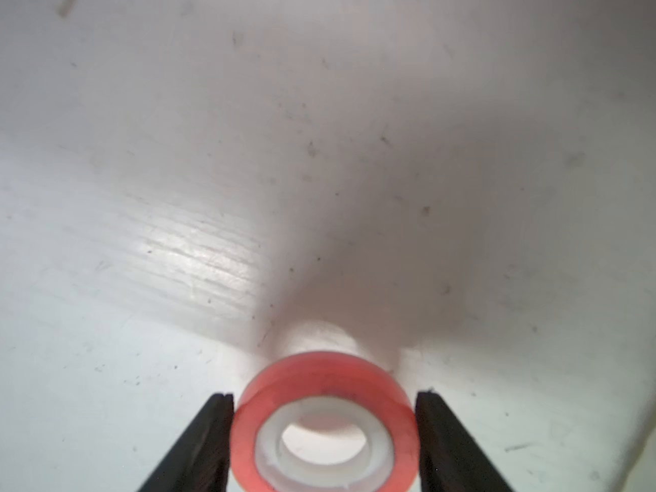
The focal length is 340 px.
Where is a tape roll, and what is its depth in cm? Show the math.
Position in the image: (311, 382)
Endpoints: (231, 436), (417, 436)
Span in the image = 417 − 231 = 186 px
Actual span ≈ 4.7 cm
Distance = focal length × actual span / span in the image = 340 × 4.7 / 186 = 8.6 cm
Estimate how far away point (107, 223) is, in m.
0.097
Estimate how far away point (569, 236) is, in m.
0.097
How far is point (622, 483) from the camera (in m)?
0.124
